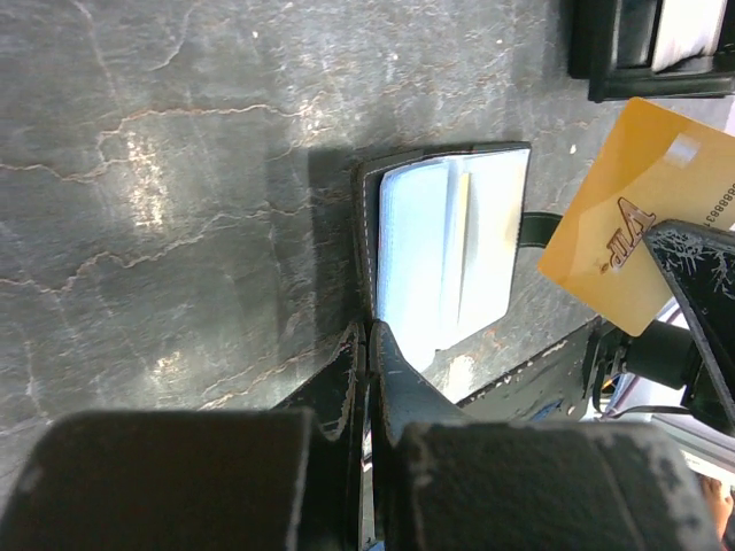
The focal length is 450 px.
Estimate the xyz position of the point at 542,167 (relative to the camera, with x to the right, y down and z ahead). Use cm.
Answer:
(10.1, -6.6, 26.9)

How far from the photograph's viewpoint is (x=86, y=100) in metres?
0.10

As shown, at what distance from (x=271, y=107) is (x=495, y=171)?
11.7 centimetres

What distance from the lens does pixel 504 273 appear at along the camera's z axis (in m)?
0.25

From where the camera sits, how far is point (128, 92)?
0.11 meters

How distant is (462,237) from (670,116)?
0.09 meters

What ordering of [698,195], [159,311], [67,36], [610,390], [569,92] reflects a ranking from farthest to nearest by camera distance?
[610,390]
[569,92]
[698,195]
[159,311]
[67,36]

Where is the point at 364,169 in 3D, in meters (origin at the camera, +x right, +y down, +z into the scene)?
(-0.003, -0.034, 0.143)

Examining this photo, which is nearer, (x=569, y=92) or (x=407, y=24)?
(x=407, y=24)

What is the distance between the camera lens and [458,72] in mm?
194

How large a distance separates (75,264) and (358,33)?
114 mm

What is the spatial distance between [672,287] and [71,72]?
0.20 metres

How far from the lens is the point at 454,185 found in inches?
7.50

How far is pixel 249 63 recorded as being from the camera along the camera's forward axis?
13.0 centimetres

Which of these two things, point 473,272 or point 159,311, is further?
point 473,272

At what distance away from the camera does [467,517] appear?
0.03 m

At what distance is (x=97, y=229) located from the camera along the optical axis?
0.374 ft

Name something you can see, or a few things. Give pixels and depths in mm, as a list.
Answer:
- orange card [620, 217]: 184 mm
